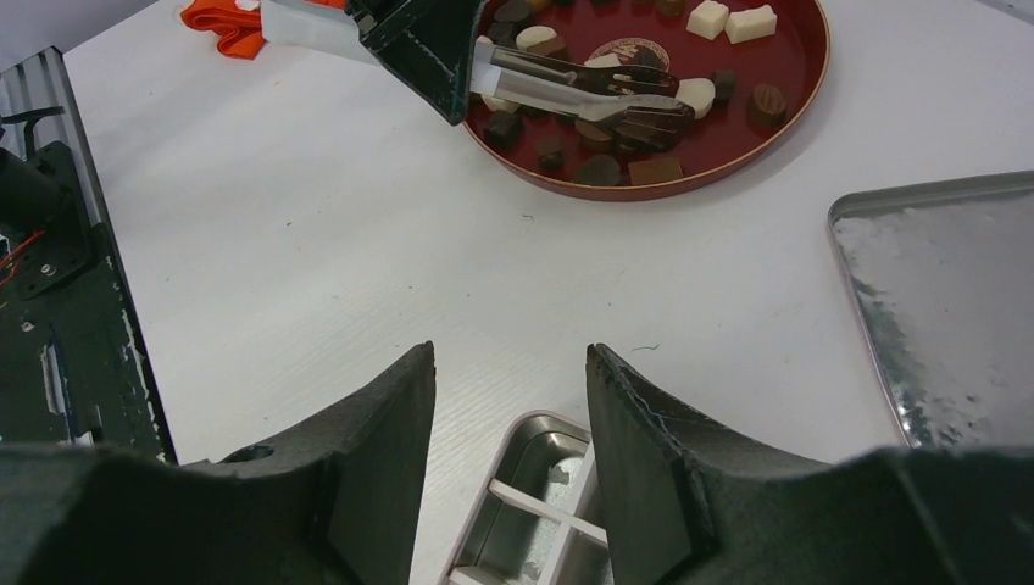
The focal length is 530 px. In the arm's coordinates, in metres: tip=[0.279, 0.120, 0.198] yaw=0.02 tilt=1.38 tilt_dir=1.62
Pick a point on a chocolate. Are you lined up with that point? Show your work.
Chocolate: at (766, 104)
Spot straight below the gripper: (565, 467)
Offset right in the picture ≈ 0.161 m
Offset up in the picture ≈ 0.250 m
Picture right, in the arm's axes = (cos(yaw), sin(yaw)) = (cos(0.02), sin(0.02)) = (1.000, 0.020)
Picture up, in the arm's axes = (-sin(yaw), cos(yaw)) = (-0.020, 1.000)
Move = offset right × picture right + offset up × picture up = 0.161 × (1.000, 0.020) + 0.250 × (-0.020, 1.000) = (0.156, 0.253) m
New position = tip + move = (0.279, 0.120) + (0.156, 0.253) = (0.435, 0.373) m
Distance to move = √(0.156² + 0.253²) = 0.297 m
Lined up (within 0.02 m)? 0.297 ≥ 0.02, so no
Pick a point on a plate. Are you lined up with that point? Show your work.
Plate: at (780, 60)
Spot straight below the gripper: (565, 467)
Offset right in the picture ≈ 0.188 m
Offset up in the picture ≈ 0.308 m
Picture right, in the arm's axes = (cos(yaw), sin(yaw)) = (cos(0.02), sin(0.02)) = (1.000, 0.020)
Picture up, in the arm's axes = (-sin(yaw), cos(yaw)) = (-0.020, 1.000)
Move = offset right × picture right + offset up × picture up = 0.188 × (1.000, 0.020) + 0.308 × (-0.020, 1.000) = (0.182, 0.312) m
New position = tip + move = (0.279, 0.120) + (0.182, 0.312) = (0.461, 0.432) m
Distance to move = √(0.182² + 0.312²) = 0.361 m
Lined up (within 0.02 m)? 0.361 ≥ 0.02, so no
